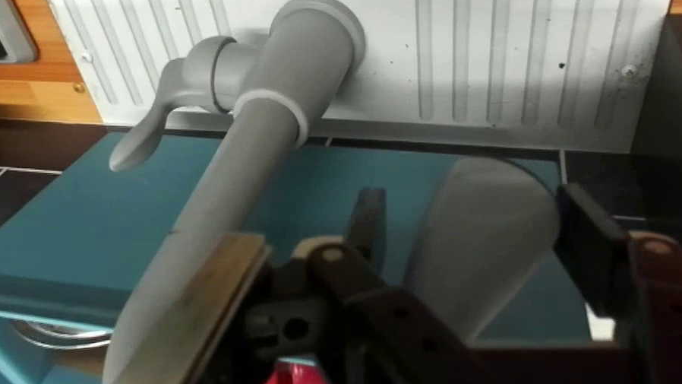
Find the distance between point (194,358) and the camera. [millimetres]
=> 92
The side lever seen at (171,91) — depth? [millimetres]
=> 265
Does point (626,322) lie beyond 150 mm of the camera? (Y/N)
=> N.
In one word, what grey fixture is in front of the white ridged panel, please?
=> Faucet
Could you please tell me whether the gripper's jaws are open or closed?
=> The gripper's jaws are open.
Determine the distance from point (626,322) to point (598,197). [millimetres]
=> 190
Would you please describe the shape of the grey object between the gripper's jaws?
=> It is flat and elongated, with a wide, rounded top that narrows towards the bottom.
